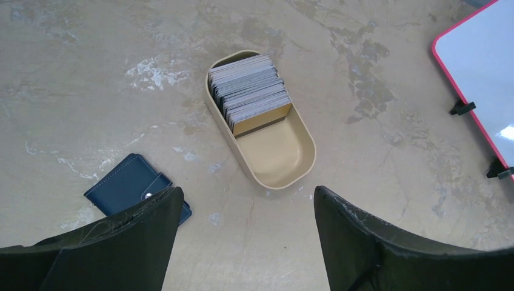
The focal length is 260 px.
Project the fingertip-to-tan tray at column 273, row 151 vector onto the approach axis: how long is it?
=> 0.177 m
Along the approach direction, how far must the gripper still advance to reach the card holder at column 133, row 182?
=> 0.102 m
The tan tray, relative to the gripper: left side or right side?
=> right
